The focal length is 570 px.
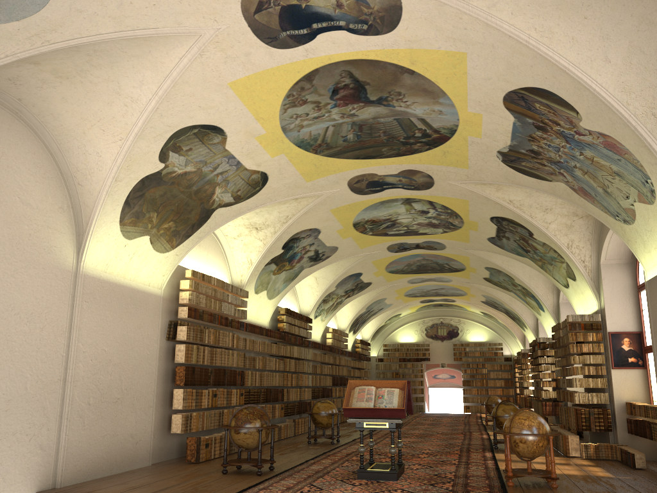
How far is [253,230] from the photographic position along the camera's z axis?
1772 centimetres

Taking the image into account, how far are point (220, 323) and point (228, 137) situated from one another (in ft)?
20.4

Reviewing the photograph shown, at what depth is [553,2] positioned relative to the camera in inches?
307

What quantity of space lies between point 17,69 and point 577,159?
997 cm

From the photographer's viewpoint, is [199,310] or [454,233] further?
[454,233]

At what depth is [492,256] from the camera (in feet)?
75.7

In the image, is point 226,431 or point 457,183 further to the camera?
point 457,183

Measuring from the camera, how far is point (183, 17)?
8.50 metres

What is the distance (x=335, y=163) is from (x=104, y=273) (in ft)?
20.2

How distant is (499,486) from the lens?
10.7 metres

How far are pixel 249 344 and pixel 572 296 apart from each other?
1074 cm

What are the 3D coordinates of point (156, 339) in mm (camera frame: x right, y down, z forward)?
(-4219, 2008, 13932)

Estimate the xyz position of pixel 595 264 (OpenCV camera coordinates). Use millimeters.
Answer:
(7620, 197, 16220)

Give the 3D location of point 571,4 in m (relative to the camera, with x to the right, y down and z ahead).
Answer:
(3.32, -3.46, 7.76)

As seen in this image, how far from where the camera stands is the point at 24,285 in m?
9.98

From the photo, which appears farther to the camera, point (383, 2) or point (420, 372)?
point (420, 372)

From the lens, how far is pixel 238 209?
1503 centimetres

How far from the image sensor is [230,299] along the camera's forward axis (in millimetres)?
17030

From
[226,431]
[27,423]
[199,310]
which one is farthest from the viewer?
[199,310]

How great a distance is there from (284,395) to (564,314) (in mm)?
11839

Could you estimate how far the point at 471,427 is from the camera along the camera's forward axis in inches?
1007

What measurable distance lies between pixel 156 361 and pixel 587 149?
417 inches

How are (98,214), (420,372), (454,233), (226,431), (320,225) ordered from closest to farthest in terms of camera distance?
(98,214)
(226,431)
(320,225)
(454,233)
(420,372)
